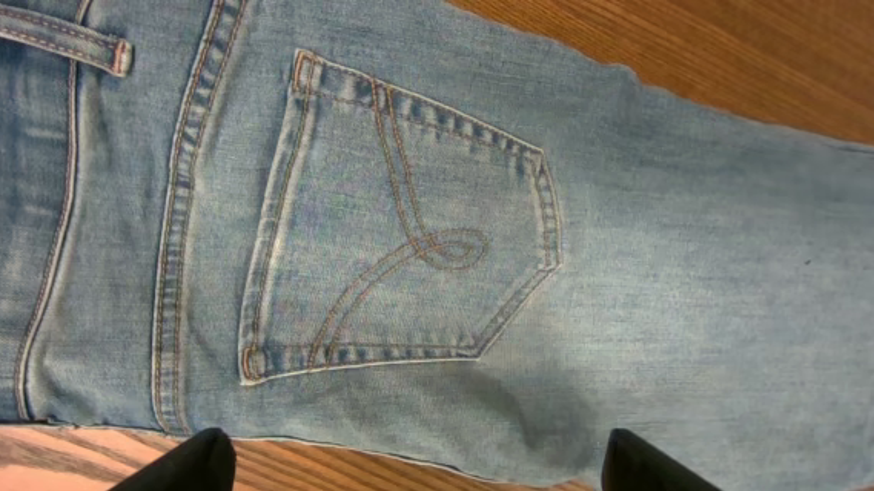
**Question:** Does the direction the gripper faces take it within 2 centimetres of the denim at [340, 223]? Reply YES or NO.
**Answer:** NO

